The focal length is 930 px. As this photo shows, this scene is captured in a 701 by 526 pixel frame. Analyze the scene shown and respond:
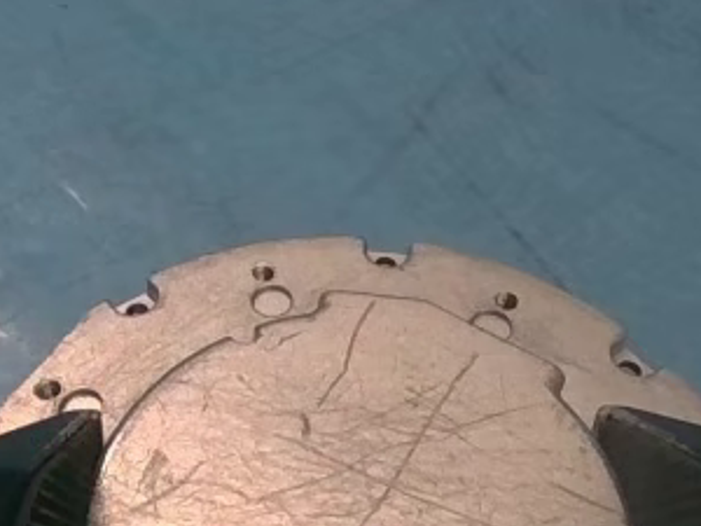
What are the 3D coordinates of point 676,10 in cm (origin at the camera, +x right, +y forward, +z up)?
(8.8, 26.8, 6.8)

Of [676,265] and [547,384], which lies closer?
[547,384]

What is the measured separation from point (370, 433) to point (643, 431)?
28mm

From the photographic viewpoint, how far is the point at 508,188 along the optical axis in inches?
8.27

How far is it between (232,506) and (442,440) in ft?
0.079

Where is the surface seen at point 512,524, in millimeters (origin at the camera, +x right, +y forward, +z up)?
(16, 94, -27)

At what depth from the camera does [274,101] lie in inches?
8.51

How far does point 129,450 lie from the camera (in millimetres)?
96

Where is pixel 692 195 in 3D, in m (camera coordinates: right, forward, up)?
(0.075, 0.216, 0.015)

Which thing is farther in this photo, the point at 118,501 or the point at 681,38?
the point at 681,38

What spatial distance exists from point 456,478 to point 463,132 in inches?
5.32

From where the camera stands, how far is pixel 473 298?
12.0cm

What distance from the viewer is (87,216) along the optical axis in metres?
0.185

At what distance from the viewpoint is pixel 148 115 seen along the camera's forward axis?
206mm

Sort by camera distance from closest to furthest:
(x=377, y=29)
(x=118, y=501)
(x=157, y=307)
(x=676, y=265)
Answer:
(x=118, y=501)
(x=157, y=307)
(x=676, y=265)
(x=377, y=29)

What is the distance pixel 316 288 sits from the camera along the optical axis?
116 millimetres

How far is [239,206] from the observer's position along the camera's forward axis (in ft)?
0.633

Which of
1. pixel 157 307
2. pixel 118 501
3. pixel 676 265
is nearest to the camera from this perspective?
pixel 118 501

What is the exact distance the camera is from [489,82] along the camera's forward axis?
0.770 ft

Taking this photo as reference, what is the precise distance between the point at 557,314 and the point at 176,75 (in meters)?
0.127

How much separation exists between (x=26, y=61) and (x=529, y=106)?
11.9 centimetres

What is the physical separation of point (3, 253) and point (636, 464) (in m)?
0.126

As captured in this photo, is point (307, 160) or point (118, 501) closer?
point (118, 501)
